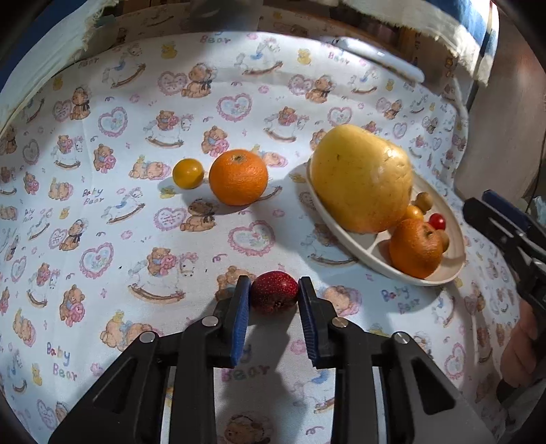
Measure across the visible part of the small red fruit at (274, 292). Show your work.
True size ≈ 2.4 cm
Endpoints: (274, 270), (274, 312)
Size in the image = 312 - 270 = 42 px
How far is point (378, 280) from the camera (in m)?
0.15
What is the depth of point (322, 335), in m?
0.07
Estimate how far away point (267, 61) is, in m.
0.16
